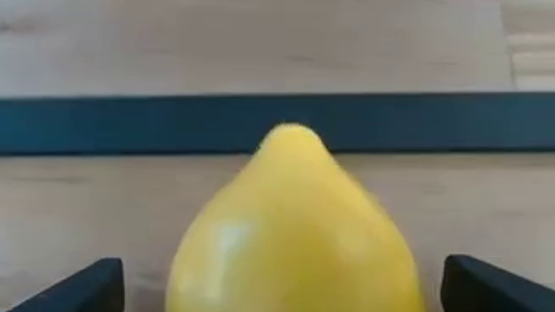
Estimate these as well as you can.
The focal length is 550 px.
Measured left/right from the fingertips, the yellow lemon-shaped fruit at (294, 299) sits 0.3 centimeters to the left.
